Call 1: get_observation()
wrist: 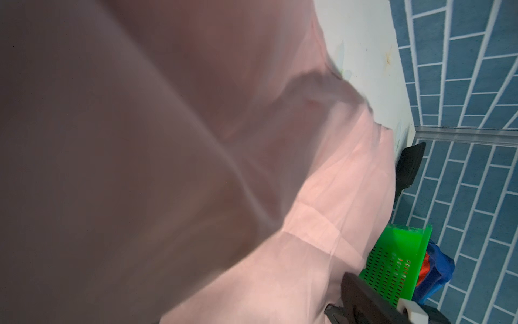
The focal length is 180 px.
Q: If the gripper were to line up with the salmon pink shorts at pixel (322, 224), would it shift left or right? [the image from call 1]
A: right
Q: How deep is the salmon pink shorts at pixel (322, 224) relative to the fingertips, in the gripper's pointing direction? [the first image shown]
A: about 2.7 inches
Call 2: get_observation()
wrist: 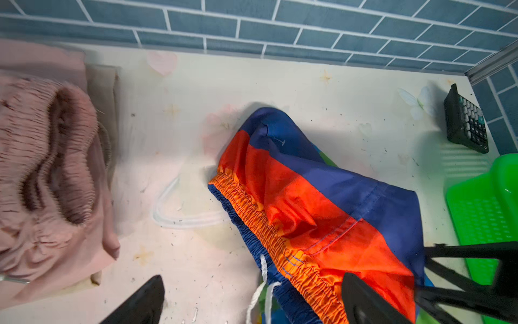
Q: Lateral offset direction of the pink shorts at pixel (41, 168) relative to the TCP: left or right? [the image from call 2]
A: left
